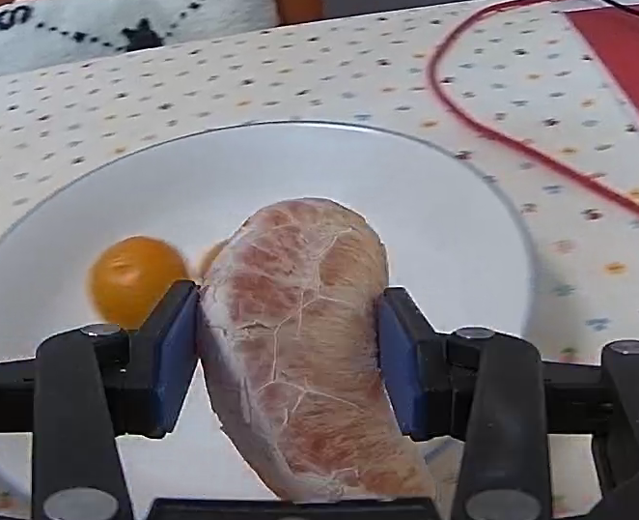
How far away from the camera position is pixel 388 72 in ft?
1.410

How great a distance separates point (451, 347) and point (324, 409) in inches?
0.96

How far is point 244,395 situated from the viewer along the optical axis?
0.115 meters

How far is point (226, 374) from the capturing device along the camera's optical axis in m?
0.117

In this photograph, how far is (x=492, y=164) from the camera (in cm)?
34.0

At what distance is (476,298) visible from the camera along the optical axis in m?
0.237

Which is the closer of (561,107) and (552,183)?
(552,183)

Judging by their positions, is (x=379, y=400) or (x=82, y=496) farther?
(x=379, y=400)

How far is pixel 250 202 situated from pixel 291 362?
204mm

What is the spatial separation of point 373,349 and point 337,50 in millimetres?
383

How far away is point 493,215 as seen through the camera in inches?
9.89

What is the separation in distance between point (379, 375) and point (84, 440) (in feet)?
0.193

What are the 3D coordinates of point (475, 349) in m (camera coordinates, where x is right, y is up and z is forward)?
(0.022, -0.013, 0.100)

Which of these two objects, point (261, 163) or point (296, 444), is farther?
point (261, 163)

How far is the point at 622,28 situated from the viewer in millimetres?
437

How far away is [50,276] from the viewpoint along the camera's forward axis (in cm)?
28.2

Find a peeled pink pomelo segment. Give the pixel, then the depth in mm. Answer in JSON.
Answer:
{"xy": [308, 350], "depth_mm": 118}

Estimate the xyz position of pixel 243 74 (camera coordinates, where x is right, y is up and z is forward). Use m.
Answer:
(-0.050, 0.121, 0.461)
